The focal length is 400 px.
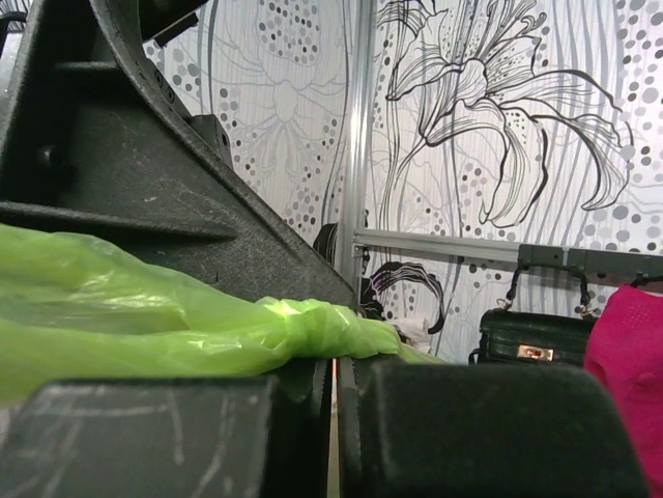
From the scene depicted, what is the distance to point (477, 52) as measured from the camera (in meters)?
0.67

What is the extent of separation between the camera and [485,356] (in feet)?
1.93

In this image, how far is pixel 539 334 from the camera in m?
0.55

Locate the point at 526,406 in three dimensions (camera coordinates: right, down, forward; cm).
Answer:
(1.5, 1.2, 3.2)

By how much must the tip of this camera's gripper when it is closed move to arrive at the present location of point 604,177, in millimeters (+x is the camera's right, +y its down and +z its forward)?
(370, -123, 393)

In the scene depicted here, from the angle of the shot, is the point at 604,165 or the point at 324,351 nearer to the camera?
the point at 324,351

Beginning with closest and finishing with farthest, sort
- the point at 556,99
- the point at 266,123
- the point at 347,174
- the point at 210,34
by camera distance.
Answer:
the point at 556,99, the point at 210,34, the point at 266,123, the point at 347,174

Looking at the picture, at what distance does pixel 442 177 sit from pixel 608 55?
0.29 metres

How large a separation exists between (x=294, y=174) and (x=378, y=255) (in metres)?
0.24

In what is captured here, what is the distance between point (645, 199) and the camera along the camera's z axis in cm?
51.1

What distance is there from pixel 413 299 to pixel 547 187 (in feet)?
1.02

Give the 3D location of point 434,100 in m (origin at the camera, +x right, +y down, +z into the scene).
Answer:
(0.185, -0.282, 0.733)

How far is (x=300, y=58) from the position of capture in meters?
0.75

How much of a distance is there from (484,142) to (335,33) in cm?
37.6

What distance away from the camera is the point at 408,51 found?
30.27 inches

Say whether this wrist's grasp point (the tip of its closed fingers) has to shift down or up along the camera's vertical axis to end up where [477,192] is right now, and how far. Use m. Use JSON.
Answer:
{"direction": "up", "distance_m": 0.123}

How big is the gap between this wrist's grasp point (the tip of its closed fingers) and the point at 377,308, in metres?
0.71

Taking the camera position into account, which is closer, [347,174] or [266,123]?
[266,123]

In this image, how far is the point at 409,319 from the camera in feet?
2.57

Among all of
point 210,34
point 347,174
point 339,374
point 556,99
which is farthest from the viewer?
point 347,174

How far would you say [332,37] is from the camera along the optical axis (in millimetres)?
792

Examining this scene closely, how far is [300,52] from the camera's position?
74.9cm

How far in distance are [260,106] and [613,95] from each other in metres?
0.54

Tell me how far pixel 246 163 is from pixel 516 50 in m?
0.47

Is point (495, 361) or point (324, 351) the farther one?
point (495, 361)

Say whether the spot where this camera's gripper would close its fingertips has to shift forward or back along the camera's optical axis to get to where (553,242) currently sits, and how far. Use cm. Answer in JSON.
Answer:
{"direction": "forward", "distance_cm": 44.4}

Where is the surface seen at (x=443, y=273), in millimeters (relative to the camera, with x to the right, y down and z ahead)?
(201, 34, 733)
